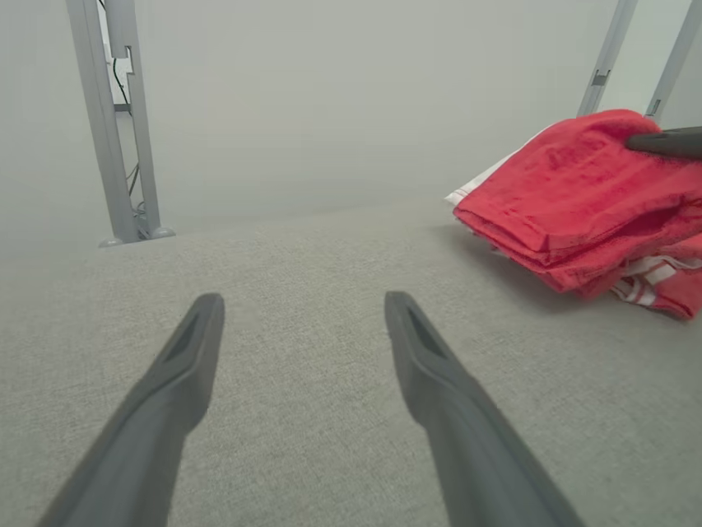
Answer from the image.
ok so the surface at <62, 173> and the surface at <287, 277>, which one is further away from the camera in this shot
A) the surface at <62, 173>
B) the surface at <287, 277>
A
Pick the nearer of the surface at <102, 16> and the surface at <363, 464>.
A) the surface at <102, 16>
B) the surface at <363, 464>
B
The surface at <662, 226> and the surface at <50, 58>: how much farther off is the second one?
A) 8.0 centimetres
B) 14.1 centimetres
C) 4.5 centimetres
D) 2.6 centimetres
B
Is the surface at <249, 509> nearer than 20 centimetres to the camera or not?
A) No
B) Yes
B
